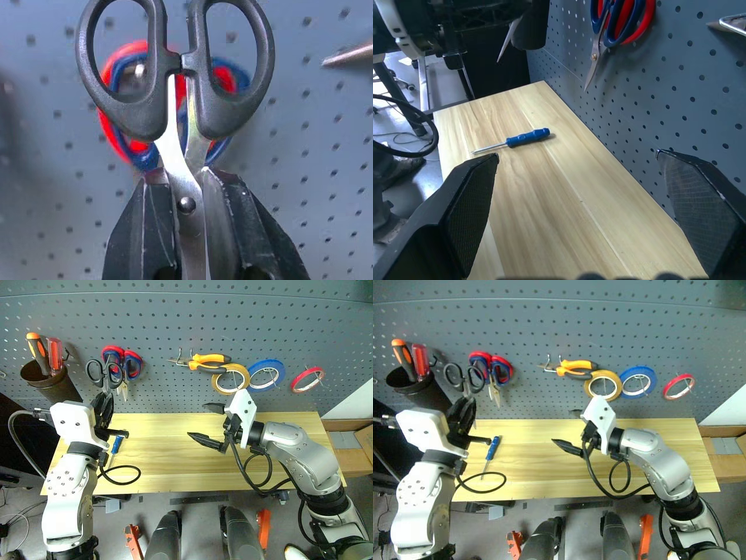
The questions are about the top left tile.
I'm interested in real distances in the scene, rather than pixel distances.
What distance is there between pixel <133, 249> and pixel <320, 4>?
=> ~19.7 cm
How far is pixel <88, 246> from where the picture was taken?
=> ~26.7 cm
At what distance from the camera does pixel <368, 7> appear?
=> ~21.1 cm
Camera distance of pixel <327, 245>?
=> ~30.2 cm
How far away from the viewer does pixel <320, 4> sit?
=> ~20.6 cm
